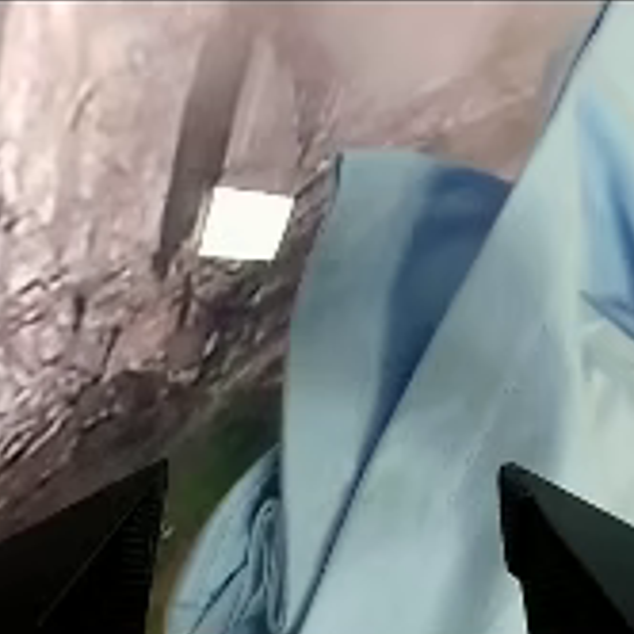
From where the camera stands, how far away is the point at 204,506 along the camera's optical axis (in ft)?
0.772

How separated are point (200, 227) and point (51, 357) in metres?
0.042

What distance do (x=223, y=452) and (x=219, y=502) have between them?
0.050ft

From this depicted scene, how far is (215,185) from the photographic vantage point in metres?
0.198

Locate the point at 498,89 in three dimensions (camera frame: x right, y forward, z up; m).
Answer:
(0.048, 0.243, 0.060)

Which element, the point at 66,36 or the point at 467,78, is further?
the point at 467,78

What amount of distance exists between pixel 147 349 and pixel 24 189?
0.157 feet

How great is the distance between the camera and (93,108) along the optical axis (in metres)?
0.171

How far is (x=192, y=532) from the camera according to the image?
23.6 centimetres

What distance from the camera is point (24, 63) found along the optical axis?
161mm

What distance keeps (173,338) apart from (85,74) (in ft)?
0.206

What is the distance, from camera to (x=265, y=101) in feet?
0.647

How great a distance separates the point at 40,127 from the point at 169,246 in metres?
0.039

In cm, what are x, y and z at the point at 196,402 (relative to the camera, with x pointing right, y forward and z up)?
(-2.9, 22.0, -2.1)

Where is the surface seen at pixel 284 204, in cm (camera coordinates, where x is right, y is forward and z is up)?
(-0.7, 21.2, 2.6)

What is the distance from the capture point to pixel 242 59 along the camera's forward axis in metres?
0.189

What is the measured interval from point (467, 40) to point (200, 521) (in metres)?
0.139

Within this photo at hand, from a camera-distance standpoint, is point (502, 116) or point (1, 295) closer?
point (1, 295)

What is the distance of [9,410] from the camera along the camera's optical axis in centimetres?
18.4

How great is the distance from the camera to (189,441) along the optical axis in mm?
223
